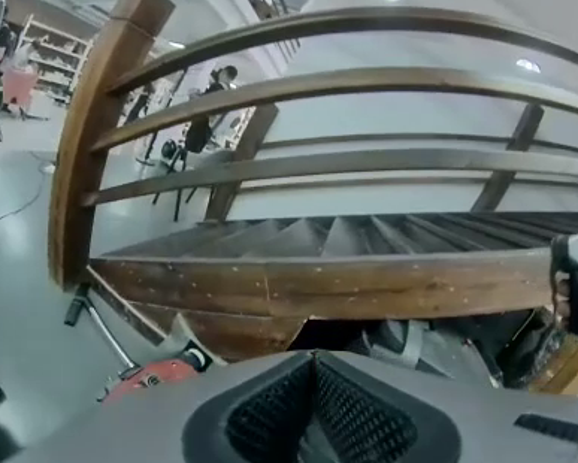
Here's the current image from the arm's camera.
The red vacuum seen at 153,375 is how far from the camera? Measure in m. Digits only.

0.399

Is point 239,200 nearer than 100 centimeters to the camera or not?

No.

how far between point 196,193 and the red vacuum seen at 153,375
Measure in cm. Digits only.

252.9

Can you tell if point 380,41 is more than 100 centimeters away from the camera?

Yes.

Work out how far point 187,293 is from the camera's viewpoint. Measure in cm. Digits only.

80.5

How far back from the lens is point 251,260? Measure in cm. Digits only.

71.8

